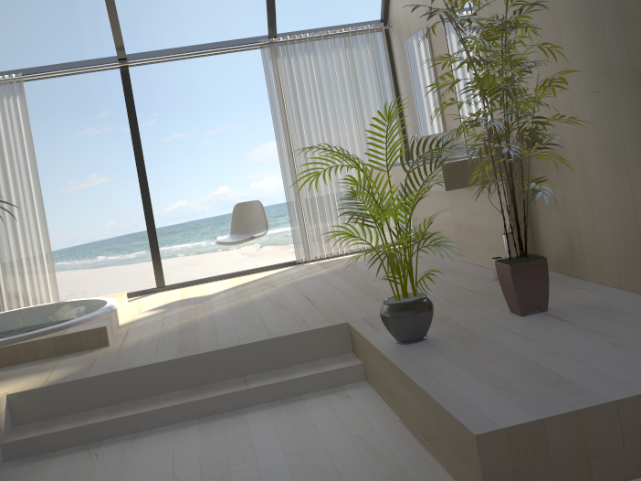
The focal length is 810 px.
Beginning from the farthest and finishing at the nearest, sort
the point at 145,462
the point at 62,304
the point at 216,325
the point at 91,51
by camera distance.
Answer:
the point at 91,51 > the point at 62,304 > the point at 216,325 > the point at 145,462

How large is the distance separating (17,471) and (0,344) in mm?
1400

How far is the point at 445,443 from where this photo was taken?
2.98 meters

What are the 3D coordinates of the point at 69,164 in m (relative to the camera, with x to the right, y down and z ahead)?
(-5.19, -1.59, 16.85)

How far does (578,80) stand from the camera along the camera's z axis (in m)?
4.19

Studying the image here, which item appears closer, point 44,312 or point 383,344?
point 383,344

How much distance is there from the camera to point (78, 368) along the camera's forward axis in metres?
4.71

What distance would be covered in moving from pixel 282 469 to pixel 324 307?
192cm

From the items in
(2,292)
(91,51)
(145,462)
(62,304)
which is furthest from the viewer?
(91,51)

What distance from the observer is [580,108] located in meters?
4.23

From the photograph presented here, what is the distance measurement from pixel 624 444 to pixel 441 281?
9.05 ft

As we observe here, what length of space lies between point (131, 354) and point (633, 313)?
278 cm

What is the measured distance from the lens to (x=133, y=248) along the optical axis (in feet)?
56.9

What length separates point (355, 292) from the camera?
18.3ft

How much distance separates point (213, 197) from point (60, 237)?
3.20m

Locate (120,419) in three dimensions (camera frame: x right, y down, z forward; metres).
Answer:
(-1.00, 0.88, 4.20)

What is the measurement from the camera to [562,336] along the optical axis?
11.6 ft

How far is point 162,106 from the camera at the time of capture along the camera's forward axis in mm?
17294

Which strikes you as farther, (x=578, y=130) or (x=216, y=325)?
(x=216, y=325)

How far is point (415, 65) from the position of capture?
6.89m

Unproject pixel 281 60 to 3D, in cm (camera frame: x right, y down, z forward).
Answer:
(-36, -165, 732)

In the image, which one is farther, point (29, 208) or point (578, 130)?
point (29, 208)

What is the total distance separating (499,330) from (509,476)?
1.28 metres
